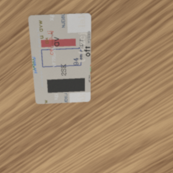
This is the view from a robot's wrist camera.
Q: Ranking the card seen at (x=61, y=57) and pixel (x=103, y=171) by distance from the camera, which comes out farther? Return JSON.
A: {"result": "pixel (x=103, y=171)"}
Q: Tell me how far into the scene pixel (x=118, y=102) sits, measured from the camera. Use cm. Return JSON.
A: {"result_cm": 28.5}
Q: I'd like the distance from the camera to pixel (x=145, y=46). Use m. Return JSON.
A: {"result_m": 0.263}
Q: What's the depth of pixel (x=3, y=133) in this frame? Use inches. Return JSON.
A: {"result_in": 11.3}
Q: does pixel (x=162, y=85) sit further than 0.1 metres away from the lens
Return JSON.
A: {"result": true}
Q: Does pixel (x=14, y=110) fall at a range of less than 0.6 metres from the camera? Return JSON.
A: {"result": true}
